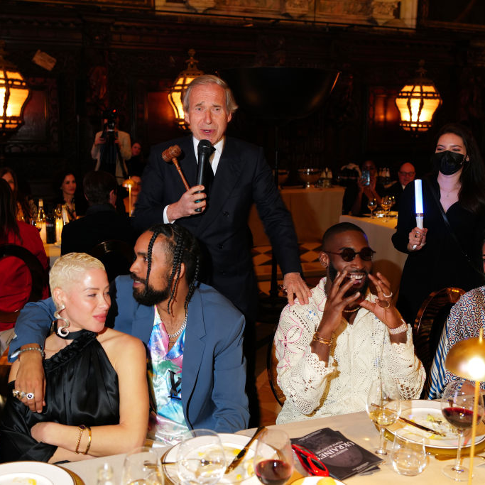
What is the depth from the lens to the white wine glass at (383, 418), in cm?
167.7
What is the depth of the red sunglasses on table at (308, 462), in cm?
157.3
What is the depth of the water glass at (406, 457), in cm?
156.8
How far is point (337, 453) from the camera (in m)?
1.645
